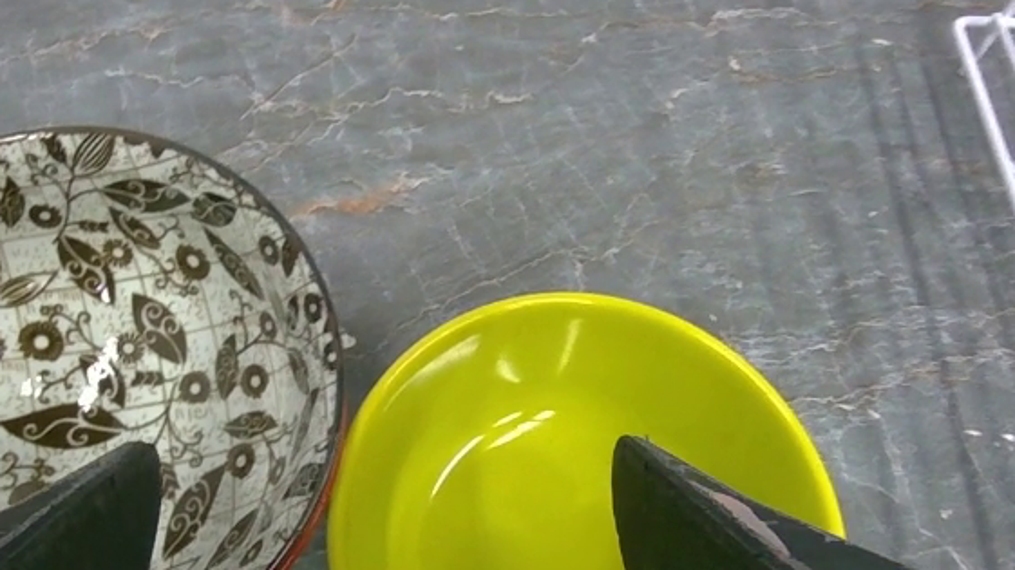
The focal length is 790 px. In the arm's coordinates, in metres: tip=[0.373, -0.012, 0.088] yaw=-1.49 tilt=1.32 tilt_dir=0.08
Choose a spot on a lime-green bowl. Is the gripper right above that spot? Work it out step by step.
Lime-green bowl: at (556, 523)
Spot straight below the gripper: (385, 511)
Offset right in the picture ≈ 0.045 m
Offset up in the picture ≈ 0.003 m
Picture right, in the arm's axes = (cos(yaw), sin(yaw)) = (cos(-1.49), sin(-1.49)) = (0.081, -0.997)
Picture up, in the arm's axes = (-sin(yaw), cos(yaw)) = (0.997, 0.081)
Move = offset right × picture right + offset up × picture up = 0.045 × (0.081, -0.997) + 0.003 × (0.997, 0.081) = (0.007, -0.045) m
New position = tip + move = (0.373, -0.012) + (0.007, -0.045) = (0.380, -0.057) m
Length of the move = √(0.007² + (-0.045)²) = 0.046 m
Lined up (within 0.02 m)? 0.046 ≥ 0.02, so no
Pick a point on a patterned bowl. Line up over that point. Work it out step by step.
Patterned bowl: at (47, 379)
Spot straight below the gripper: (385, 511)
Offset right in the picture ≈ -0.087 m
Offset up in the picture ≈ 0.036 m
Picture right, in the arm's axes = (cos(yaw), sin(yaw)) = (cos(-1.49), sin(-1.49)) = (0.081, -0.997)
Picture up, in the arm's axes = (-sin(yaw), cos(yaw)) = (0.997, 0.081)
Move = offset right × picture right + offset up × picture up = -0.087 × (0.081, -0.997) + 0.036 × (0.997, 0.081) = (0.029, 0.090) m
New position = tip + move = (0.373, -0.012) + (0.029, 0.090) = (0.402, 0.078) m
Length of the move = √(0.029² + 0.090²) = 0.095 m
Lined up to begin with (within 0.02 m)? 0.095 ≥ 0.02, so no
